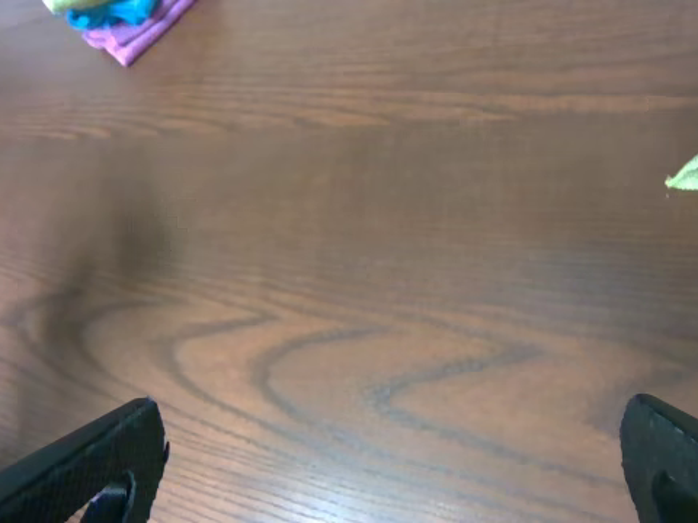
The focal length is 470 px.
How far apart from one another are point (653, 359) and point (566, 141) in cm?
16.3

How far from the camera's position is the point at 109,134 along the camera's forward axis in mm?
554

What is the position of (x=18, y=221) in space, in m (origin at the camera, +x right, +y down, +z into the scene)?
(-0.369, -0.045, 0.554)

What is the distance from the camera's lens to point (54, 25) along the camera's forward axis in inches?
28.64

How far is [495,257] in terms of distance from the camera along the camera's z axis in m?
0.318

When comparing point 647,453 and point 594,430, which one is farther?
point 594,430

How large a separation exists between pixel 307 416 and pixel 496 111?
27.1 cm

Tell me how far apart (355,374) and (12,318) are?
0.377m

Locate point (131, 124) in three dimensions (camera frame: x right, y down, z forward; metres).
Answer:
(-0.242, -0.154, 0.546)

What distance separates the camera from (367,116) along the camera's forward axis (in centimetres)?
41.4

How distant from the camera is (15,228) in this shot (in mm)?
551

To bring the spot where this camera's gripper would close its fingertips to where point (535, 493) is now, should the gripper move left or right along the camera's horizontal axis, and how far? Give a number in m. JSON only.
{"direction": "right", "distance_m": 0.097}

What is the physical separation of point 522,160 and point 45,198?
1.684ft

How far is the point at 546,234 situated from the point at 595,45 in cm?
16.7

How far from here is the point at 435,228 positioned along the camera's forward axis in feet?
1.133

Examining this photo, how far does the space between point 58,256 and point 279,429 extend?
0.323 metres

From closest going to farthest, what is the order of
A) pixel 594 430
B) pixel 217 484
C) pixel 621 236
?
pixel 594 430
pixel 621 236
pixel 217 484

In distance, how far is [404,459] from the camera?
291mm

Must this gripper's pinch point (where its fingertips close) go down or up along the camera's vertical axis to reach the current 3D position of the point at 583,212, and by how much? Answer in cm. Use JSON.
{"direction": "up", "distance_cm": 6.7}

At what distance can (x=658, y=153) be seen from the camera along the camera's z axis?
300 mm

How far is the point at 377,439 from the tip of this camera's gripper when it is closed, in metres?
0.223

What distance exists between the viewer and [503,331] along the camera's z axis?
11.65 inches

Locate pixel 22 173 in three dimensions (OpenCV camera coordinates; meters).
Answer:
(-0.389, -0.106, 0.592)

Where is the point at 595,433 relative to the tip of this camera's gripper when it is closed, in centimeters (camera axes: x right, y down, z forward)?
(13.1, 6.3, 15.9)

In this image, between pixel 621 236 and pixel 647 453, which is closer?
pixel 647 453

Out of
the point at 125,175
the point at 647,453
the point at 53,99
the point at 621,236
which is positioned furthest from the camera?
the point at 53,99

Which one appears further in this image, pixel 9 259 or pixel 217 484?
pixel 9 259
